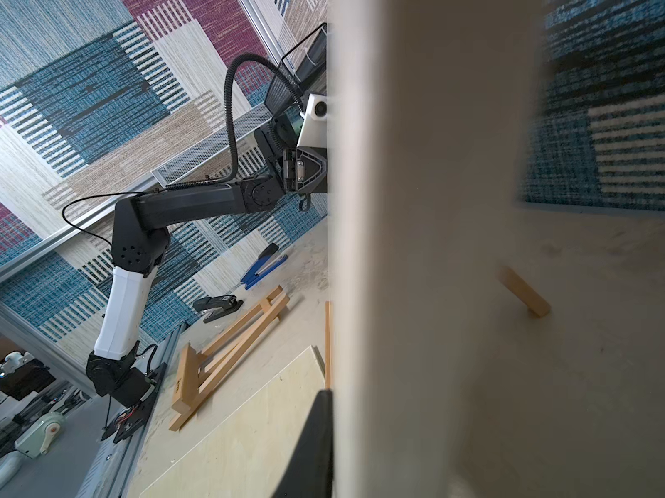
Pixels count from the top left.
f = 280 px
1. Is point (247, 90) farther from the camera than point (552, 123), or is it the other way around?
Point (247, 90).
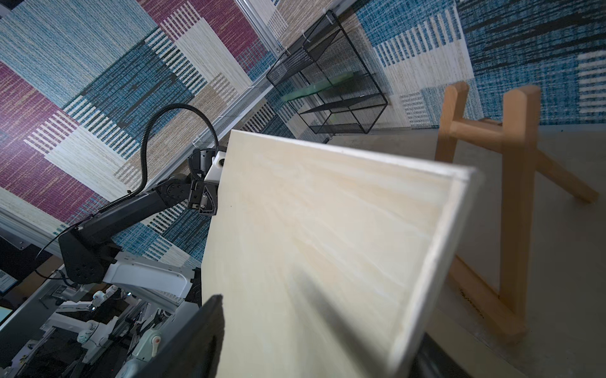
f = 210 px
2. Is point (448, 122) farther from the camera than point (57, 225), or is it the other way around?
Point (57, 225).
